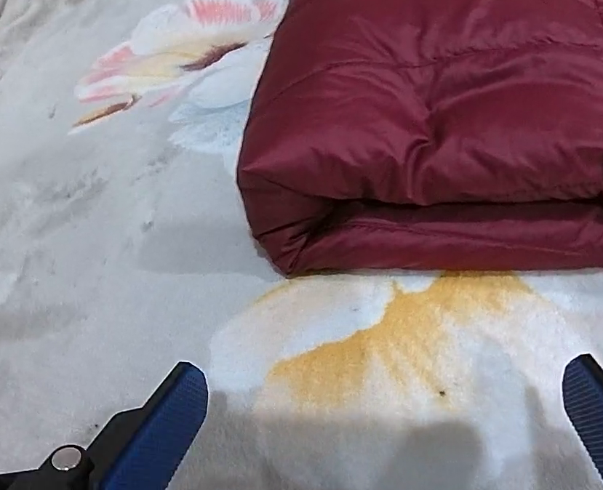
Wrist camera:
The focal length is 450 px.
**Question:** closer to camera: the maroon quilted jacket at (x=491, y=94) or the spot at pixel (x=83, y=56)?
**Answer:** The maroon quilted jacket at (x=491, y=94).

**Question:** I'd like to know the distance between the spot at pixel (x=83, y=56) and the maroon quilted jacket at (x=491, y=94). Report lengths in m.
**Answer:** Roughly 0.408 meters.

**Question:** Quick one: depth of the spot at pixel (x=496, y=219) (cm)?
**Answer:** Roughly 15.1 centimeters.

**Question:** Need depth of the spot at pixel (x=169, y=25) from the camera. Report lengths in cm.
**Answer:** Roughly 39.0 centimeters.

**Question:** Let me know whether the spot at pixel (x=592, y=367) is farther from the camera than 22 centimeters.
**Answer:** No.

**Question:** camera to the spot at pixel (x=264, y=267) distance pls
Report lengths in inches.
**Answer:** Roughly 7.4 inches.

